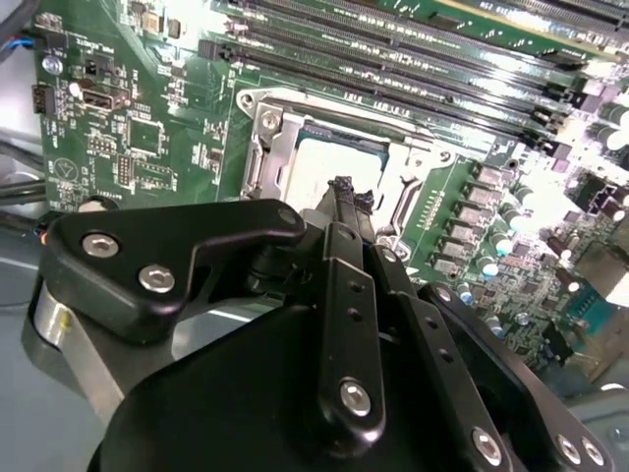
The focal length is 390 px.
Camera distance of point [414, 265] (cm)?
21.1 cm.
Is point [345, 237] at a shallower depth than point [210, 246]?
No.
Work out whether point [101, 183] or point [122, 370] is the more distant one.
Point [101, 183].
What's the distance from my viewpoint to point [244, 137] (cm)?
18.3 cm.
